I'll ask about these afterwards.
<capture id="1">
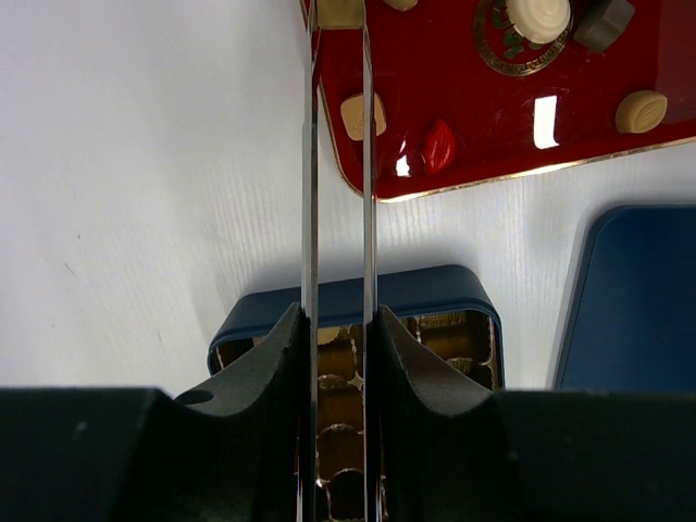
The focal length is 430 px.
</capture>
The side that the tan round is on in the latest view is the right.
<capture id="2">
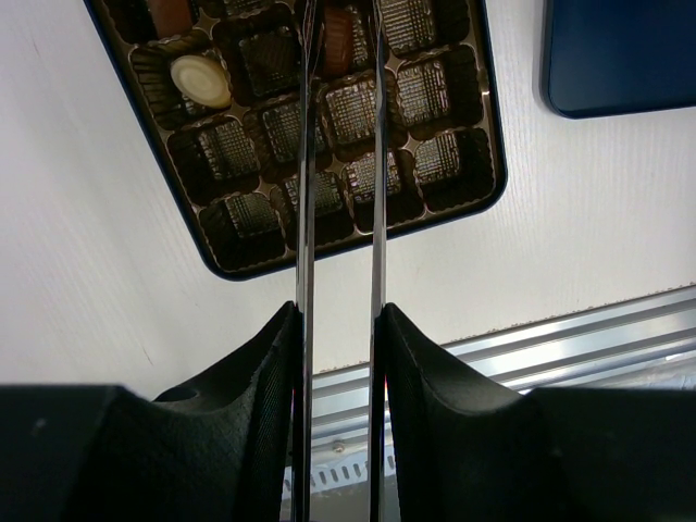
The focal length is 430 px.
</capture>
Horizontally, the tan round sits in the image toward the left.
